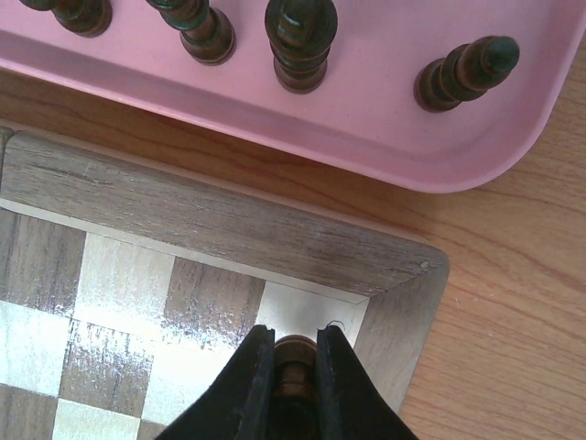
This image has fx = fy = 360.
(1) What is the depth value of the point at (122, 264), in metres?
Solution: 0.114 metres
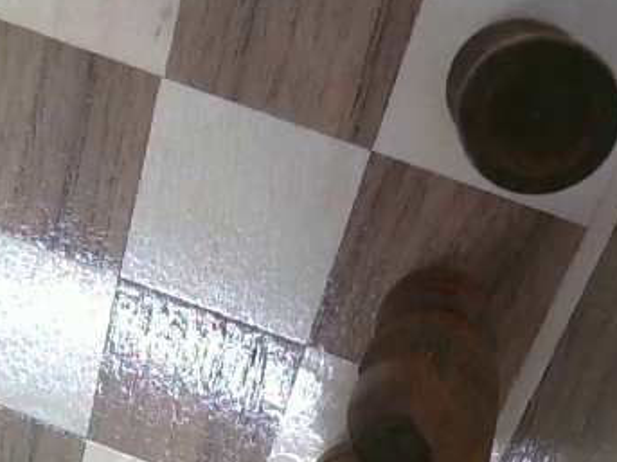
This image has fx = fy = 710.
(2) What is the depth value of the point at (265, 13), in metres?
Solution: 0.091 metres
